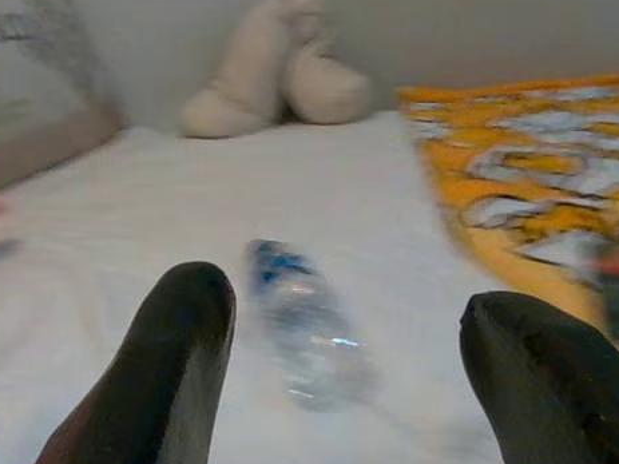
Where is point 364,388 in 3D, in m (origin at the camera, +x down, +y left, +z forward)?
(0.110, -0.038, 0.378)

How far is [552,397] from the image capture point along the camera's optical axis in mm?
71

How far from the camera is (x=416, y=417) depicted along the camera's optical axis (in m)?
0.35

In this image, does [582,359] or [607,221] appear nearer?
[582,359]

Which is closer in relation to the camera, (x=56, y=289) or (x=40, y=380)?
(x=40, y=380)

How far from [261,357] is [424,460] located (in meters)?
0.15

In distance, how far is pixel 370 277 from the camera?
53.2 centimetres

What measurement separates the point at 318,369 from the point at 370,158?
0.61m

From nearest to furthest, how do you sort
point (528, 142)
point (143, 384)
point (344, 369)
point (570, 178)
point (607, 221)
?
point (143, 384) → point (344, 369) → point (607, 221) → point (570, 178) → point (528, 142)

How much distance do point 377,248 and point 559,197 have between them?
23.0 cm

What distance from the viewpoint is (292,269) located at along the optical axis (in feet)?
1.50

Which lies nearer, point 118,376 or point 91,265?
point 118,376

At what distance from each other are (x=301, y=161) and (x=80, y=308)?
55.4cm

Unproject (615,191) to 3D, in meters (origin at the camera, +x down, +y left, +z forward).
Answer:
(-0.046, -0.357, 0.644)

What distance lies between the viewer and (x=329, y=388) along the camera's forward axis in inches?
15.04

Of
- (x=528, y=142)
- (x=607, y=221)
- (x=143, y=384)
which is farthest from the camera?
(x=528, y=142)

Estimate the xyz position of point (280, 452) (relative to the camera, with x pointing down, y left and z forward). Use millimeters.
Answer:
(140, 19, 340)

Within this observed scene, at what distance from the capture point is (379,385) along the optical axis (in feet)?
1.24

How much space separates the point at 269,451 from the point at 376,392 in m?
0.08

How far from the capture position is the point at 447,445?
1.091 feet

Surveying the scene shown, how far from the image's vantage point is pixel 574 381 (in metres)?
0.07

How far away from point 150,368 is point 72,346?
0.45 meters

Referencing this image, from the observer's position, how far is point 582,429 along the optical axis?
6.4cm
